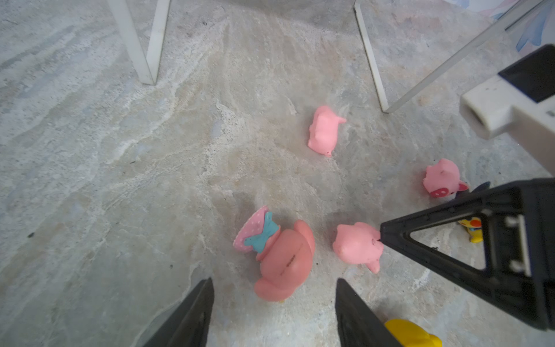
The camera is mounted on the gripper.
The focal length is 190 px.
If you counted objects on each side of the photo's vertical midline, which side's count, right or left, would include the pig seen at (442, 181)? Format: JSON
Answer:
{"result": "right"}
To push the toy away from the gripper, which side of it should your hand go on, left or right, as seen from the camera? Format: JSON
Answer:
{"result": "left"}
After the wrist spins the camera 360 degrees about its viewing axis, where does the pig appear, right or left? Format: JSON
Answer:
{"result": "right"}
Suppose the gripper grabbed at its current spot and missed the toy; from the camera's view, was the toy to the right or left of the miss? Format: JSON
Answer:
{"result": "right"}
